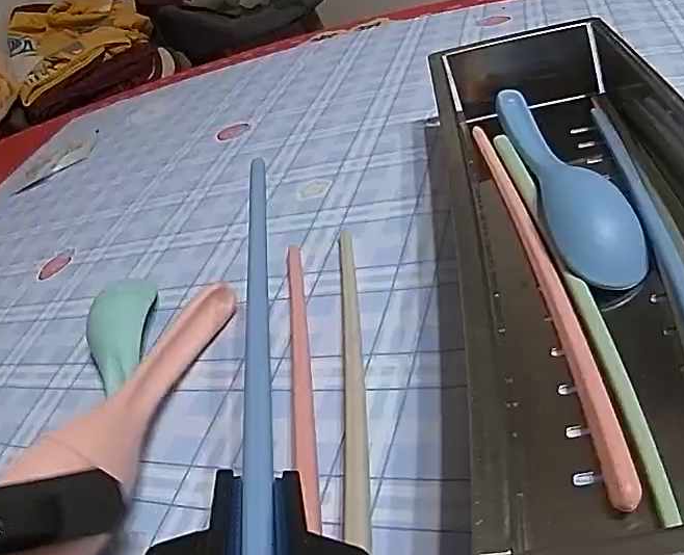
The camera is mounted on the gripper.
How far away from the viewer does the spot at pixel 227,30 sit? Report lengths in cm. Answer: around 104.2 centimeters
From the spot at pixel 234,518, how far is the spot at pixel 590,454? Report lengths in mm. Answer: around 104 millimeters
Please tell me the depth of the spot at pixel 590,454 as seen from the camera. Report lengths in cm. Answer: around 16.0 centimeters
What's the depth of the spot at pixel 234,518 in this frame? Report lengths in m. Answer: around 0.101 meters
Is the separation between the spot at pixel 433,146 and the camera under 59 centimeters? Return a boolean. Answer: true
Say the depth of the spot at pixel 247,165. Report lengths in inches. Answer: around 15.5 inches
